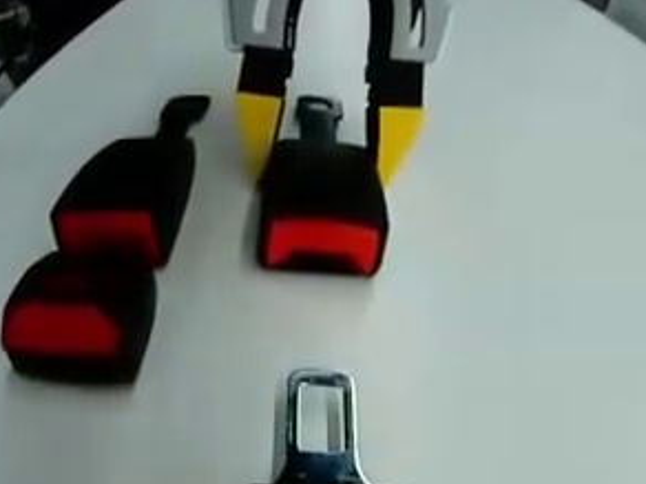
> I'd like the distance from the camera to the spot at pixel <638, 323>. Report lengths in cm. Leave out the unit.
20.8
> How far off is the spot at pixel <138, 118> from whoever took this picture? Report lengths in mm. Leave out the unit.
286
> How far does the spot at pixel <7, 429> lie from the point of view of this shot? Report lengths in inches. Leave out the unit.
5.2
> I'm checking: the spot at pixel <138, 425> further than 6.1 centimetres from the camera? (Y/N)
Y
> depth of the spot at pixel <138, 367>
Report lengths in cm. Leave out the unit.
14.7
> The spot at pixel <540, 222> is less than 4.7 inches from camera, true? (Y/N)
N
